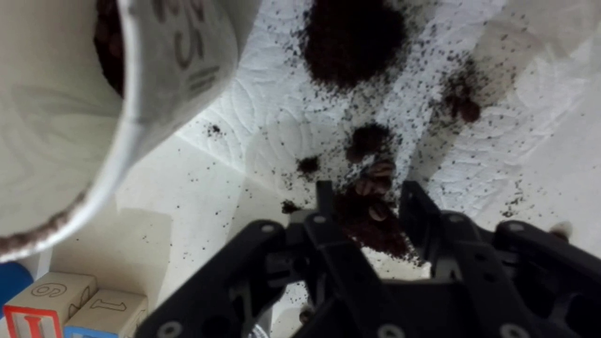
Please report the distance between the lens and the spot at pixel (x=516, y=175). 6.6 inches.
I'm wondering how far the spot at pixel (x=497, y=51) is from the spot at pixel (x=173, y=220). 7.1 inches.
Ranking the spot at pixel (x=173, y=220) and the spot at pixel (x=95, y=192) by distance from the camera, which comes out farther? The spot at pixel (x=173, y=220).
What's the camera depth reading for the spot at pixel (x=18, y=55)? 4.8 inches.
